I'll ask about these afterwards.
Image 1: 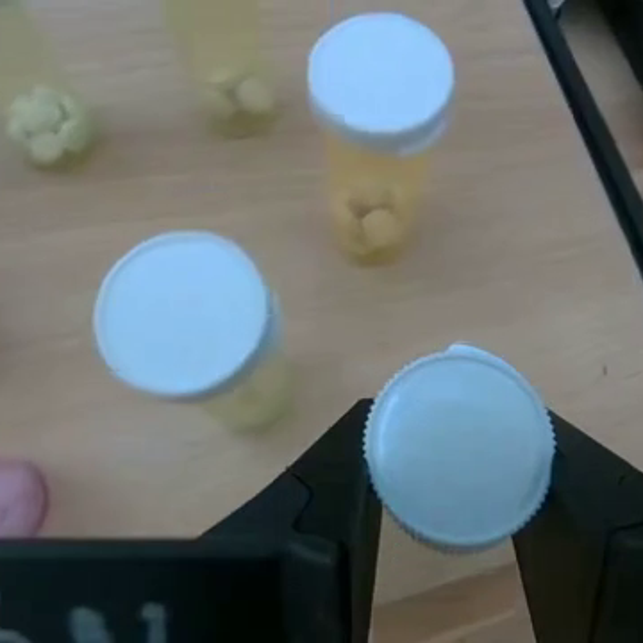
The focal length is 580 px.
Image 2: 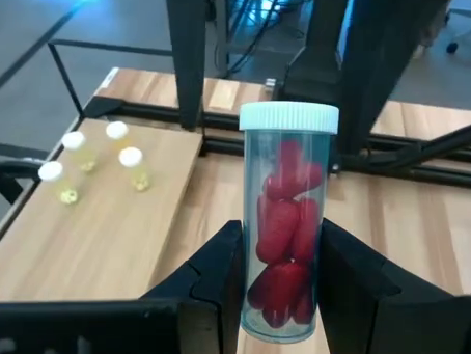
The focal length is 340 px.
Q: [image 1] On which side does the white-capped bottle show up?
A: Right
